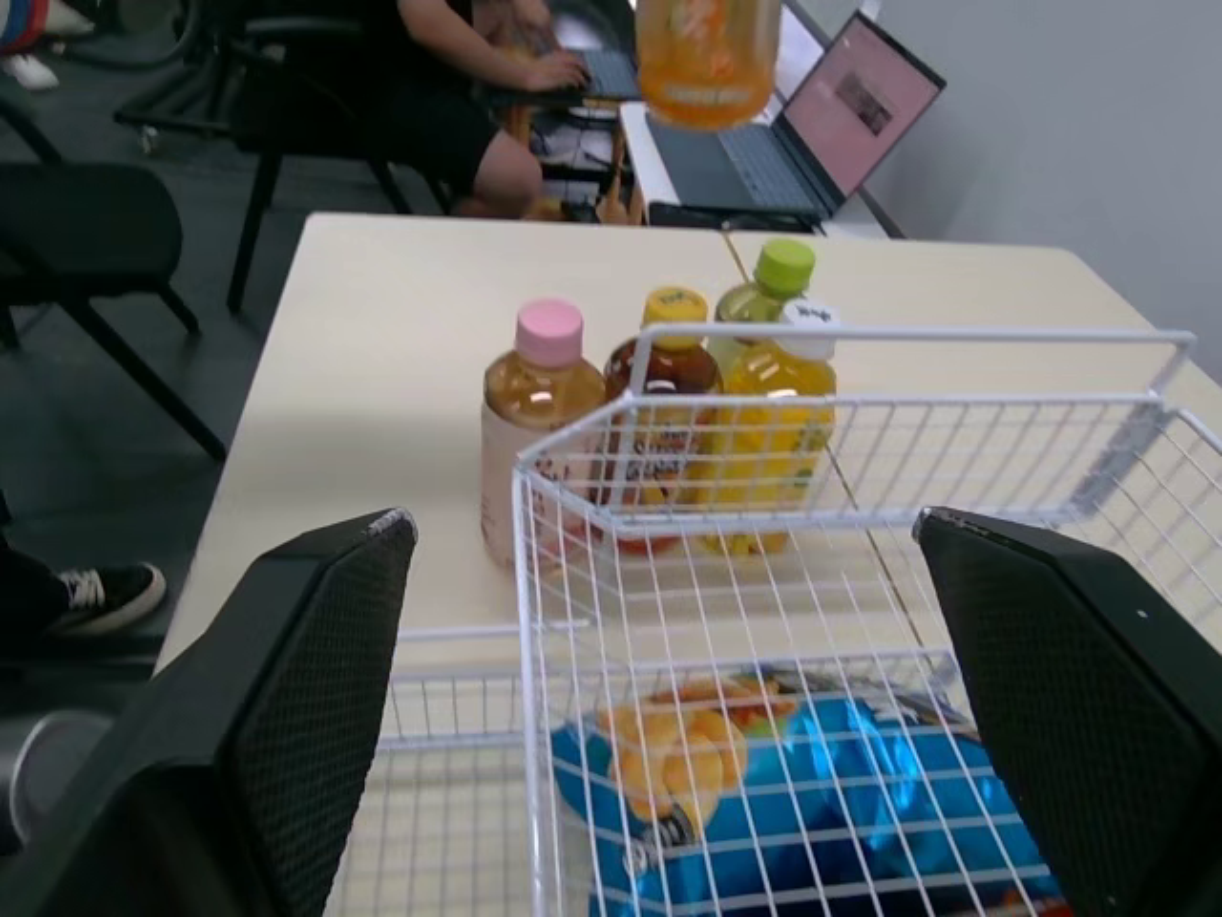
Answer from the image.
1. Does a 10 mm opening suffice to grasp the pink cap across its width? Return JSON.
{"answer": false}
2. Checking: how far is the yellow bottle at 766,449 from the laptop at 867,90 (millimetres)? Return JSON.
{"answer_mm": 1088}
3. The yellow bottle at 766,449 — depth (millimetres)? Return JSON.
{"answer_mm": 343}
